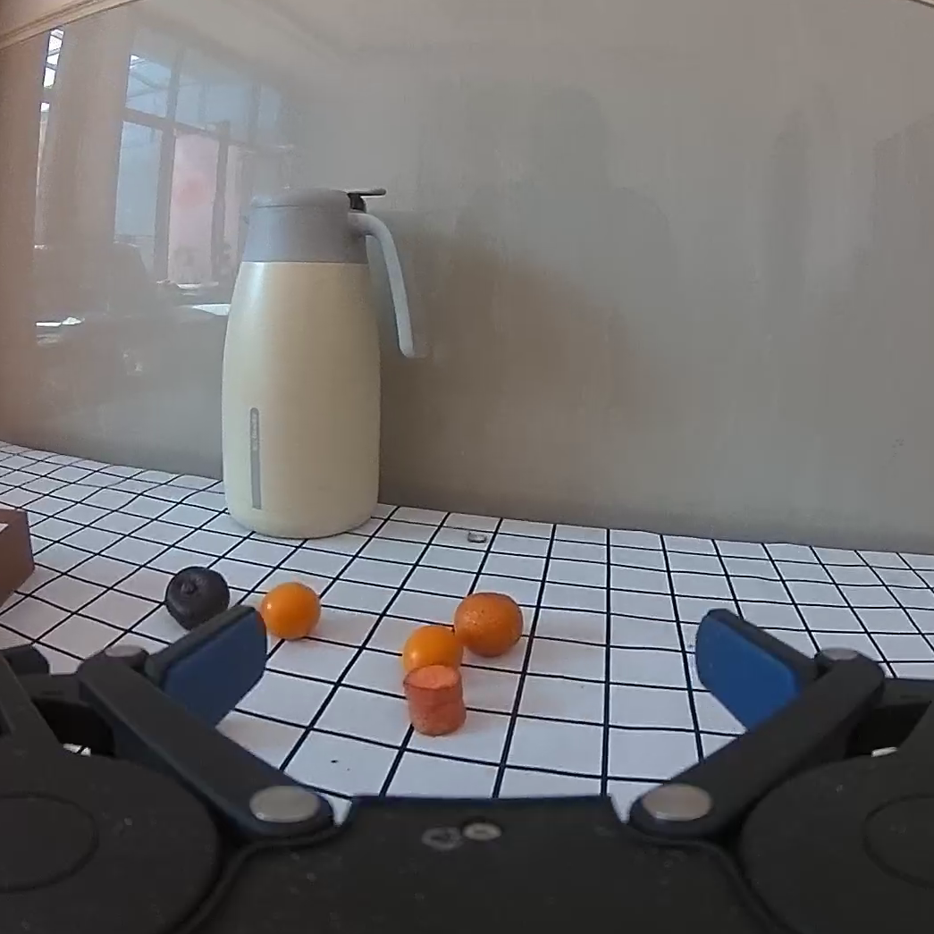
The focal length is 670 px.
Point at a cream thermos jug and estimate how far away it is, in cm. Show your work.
Pixel: (303, 347)
Endpoints: (314, 536), (323, 189)
Size in the image = √((323 − 314)² + (536 − 189)²) = 347 px
Real size ≈ 26.8 cm
Depth = focal length × real size ÷ size in the image = 670 × 26.8 ÷ 347 = 51.7 cm
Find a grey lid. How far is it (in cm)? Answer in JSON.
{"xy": [303, 226], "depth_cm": 46.4}
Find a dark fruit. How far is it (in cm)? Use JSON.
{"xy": [198, 593], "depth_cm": 37.2}
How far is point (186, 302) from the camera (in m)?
0.626
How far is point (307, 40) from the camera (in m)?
0.545
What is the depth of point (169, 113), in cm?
58.4
